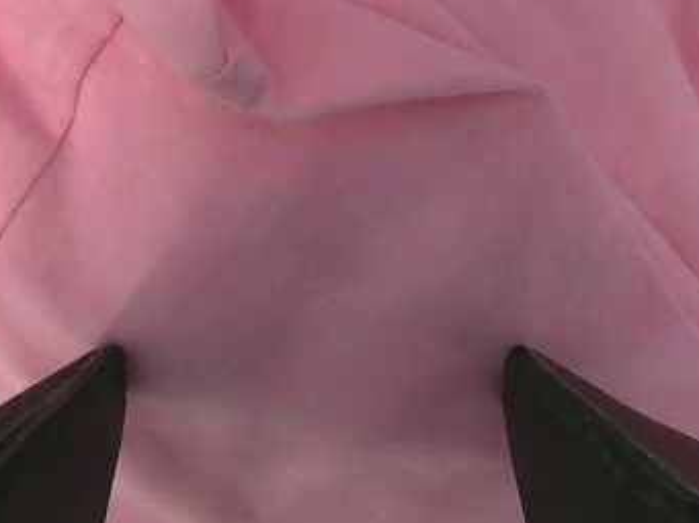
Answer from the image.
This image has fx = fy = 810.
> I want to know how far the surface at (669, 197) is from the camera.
14.4 cm
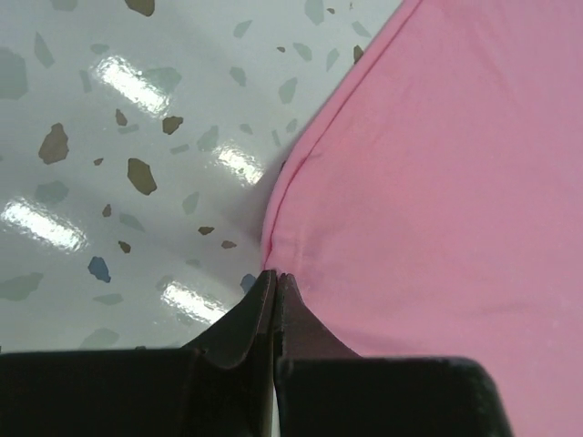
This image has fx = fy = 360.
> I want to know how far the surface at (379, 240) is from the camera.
25.0 cm
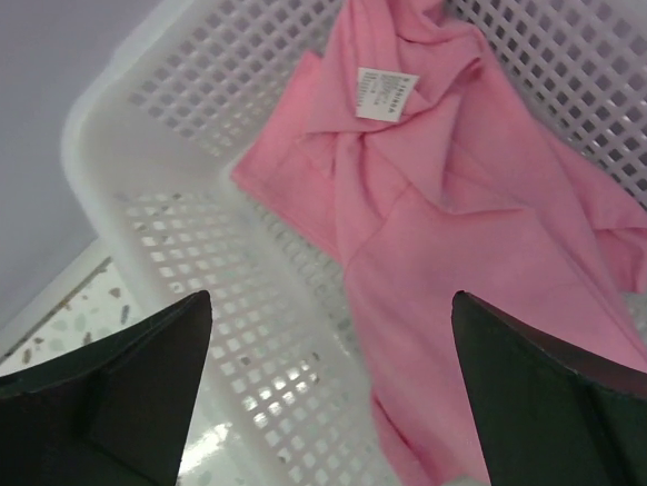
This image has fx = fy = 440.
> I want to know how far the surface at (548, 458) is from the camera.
8.2 cm
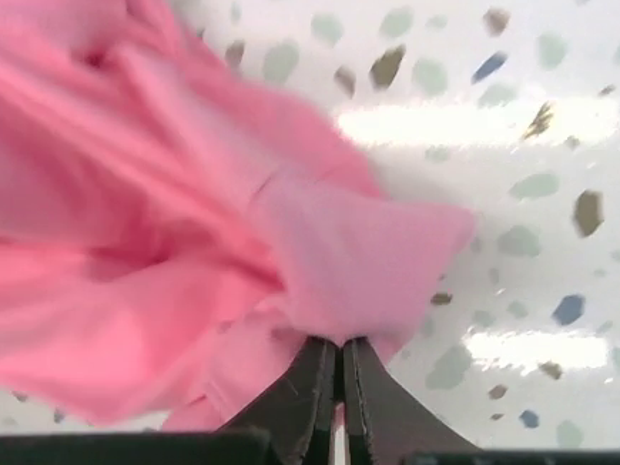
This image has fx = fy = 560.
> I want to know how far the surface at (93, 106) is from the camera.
22.6 cm
